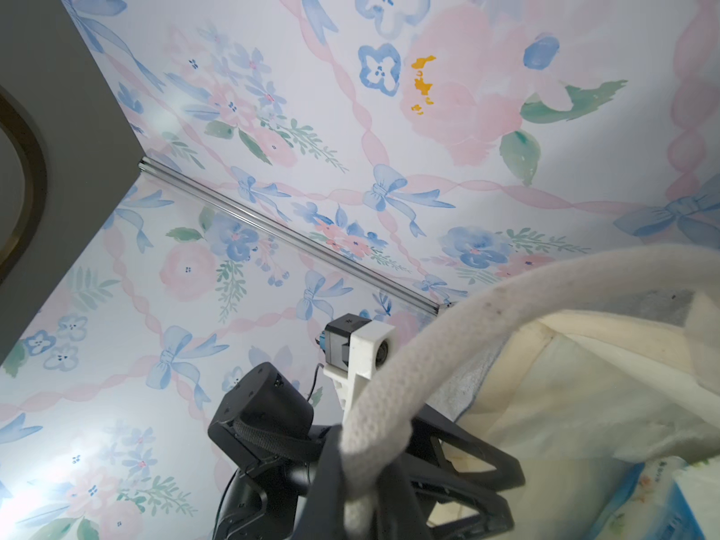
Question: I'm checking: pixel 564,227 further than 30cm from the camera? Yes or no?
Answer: Yes

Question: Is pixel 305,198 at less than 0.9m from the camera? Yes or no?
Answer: Yes

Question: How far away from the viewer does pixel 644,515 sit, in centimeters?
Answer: About 24.1cm

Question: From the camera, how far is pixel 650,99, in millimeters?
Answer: About 274mm

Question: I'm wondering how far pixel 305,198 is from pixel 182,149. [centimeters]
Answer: About 33.0cm

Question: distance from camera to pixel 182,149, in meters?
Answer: About 0.757m

